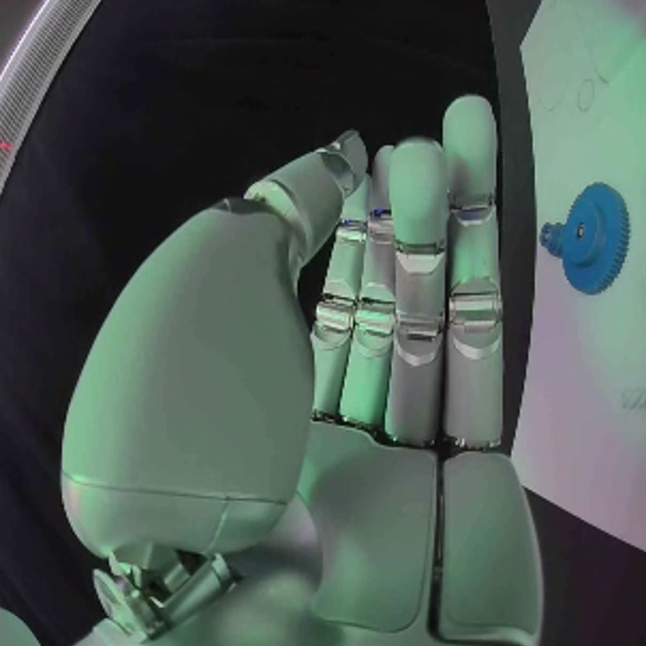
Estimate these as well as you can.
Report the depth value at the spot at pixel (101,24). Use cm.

74.4 centimeters

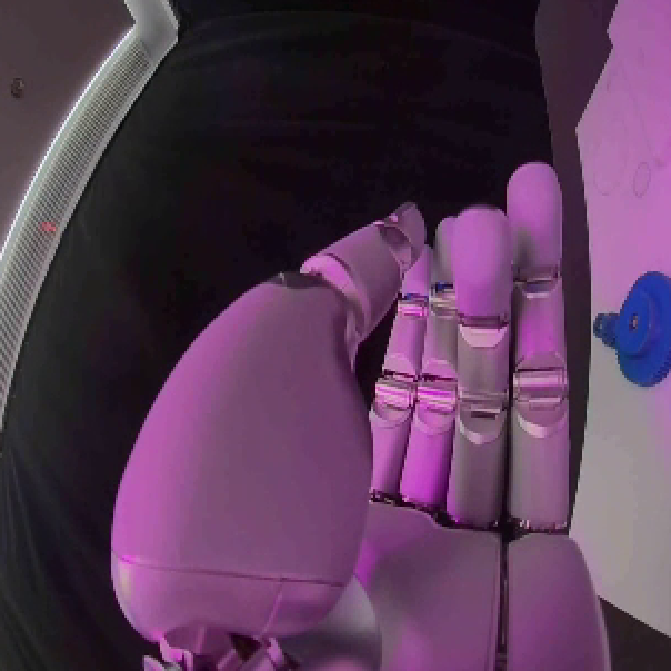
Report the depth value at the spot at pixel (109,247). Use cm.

89.6 centimeters

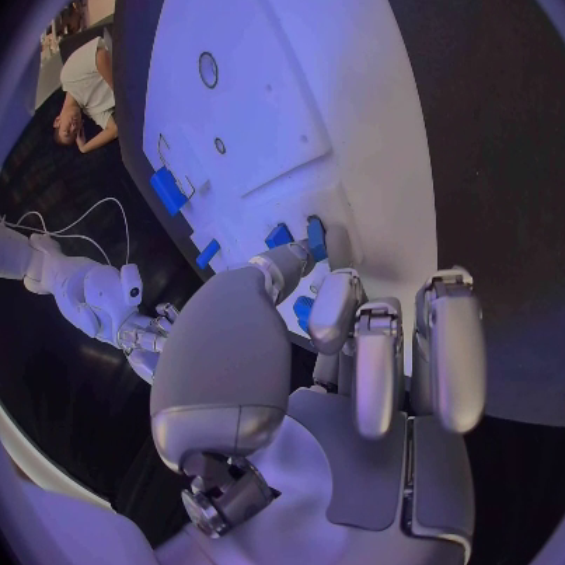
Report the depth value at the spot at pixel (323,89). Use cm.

7.5 centimeters

